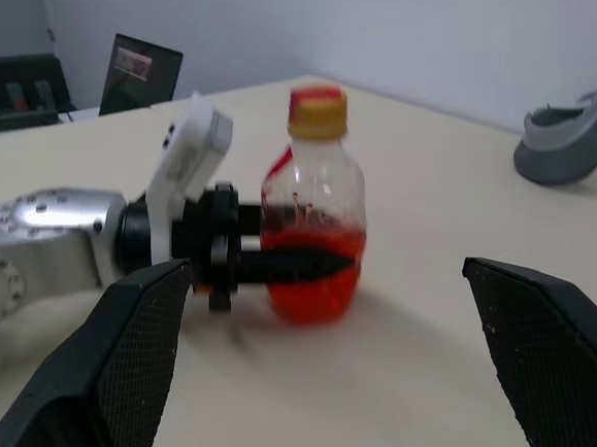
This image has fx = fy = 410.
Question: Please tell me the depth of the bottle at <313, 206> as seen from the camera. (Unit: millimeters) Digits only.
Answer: 226

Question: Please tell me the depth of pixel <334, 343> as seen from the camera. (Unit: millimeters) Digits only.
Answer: 259

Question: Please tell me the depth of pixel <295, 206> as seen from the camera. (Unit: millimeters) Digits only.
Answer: 226

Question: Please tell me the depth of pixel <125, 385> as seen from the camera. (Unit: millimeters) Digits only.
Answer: 63

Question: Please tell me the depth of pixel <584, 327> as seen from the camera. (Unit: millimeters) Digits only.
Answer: 66

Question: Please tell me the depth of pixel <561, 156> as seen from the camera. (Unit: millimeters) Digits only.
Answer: 434

